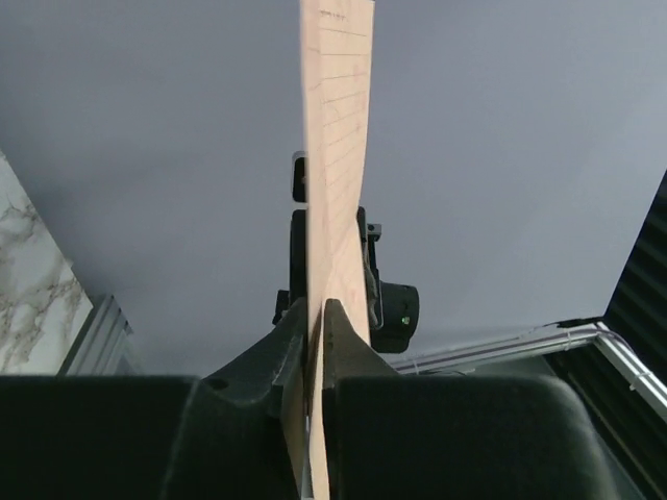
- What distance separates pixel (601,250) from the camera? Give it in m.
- 0.752 m
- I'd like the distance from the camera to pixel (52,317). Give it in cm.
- 52.9 cm
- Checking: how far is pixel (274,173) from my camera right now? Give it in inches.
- 23.2 in
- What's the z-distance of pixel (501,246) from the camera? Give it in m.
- 0.717 m
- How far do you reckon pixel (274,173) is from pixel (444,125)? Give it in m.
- 0.251 m
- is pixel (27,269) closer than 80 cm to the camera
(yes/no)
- Yes
